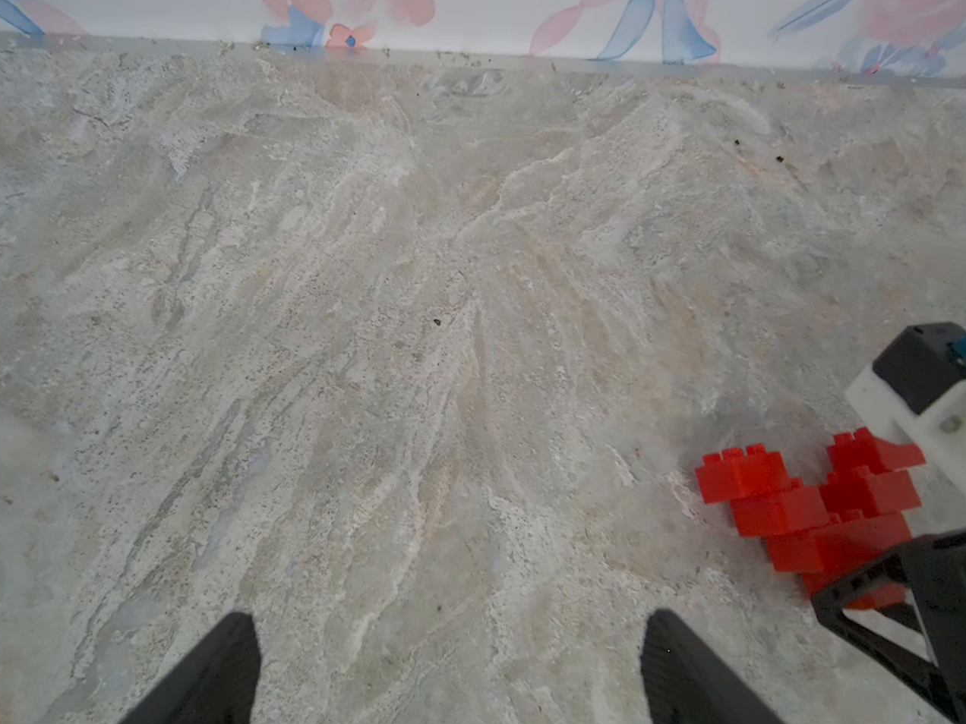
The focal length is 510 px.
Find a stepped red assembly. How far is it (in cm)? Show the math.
Position in the image: (830, 527)
Endpoints: (736, 525), (919, 498)
Size in pixels = √((919 − 736)² + (525 − 498)²) = 185 px
Actual size ≈ 9.9 cm
Distance from the camera = focal length × actual size ÷ size in pixels = 510 × 9.9 ÷ 185 = 27.3 cm
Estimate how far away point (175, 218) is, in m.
0.33
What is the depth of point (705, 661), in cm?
7.8
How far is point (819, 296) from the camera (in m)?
0.39
